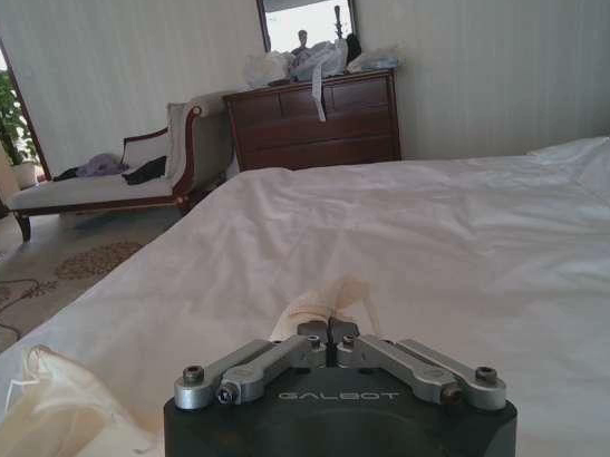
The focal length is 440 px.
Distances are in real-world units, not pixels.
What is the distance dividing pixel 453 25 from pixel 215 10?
1759 mm

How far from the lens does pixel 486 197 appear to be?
3.460ft

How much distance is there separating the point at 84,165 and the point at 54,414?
12.034 feet

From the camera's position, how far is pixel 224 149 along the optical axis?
11.446 feet

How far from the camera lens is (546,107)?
3081 mm

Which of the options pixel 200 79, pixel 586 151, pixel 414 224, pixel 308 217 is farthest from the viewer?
pixel 200 79

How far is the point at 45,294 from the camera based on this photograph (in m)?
2.48

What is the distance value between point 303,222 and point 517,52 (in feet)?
8.89

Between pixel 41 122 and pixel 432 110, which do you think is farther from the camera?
pixel 41 122

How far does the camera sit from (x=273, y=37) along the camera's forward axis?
10.676ft

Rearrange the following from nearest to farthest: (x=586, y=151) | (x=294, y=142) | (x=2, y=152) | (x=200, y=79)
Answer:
(x=586, y=151) < (x=294, y=142) < (x=200, y=79) < (x=2, y=152)

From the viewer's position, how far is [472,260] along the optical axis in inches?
29.88

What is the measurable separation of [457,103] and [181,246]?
276.6 cm

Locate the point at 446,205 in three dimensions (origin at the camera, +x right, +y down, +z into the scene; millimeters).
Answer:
(335, -54, 1034)

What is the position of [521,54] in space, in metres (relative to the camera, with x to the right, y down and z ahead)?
(1.493, -1.205, 2.998)

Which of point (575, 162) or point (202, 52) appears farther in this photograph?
point (202, 52)

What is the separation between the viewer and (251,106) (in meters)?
3.02

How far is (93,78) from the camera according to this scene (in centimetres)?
375.3

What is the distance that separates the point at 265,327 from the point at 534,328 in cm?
35.2

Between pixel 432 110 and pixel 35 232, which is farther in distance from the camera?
pixel 35 232

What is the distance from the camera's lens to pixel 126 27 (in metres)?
3.52

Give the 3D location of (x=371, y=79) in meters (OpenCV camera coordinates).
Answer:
(0.429, -0.954, 2.797)

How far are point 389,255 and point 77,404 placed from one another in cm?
54.7
